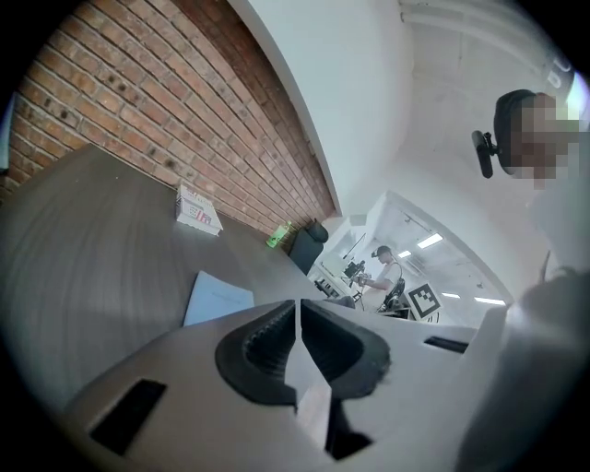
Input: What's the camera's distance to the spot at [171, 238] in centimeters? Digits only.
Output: 29.2
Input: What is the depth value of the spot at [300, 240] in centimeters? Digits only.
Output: 130.3
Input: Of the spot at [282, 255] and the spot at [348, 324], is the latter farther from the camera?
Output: No
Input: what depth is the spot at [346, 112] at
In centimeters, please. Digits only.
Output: 64.9
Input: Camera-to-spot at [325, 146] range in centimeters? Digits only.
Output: 74.1
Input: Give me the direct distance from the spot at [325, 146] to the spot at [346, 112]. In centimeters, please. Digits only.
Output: 25.3
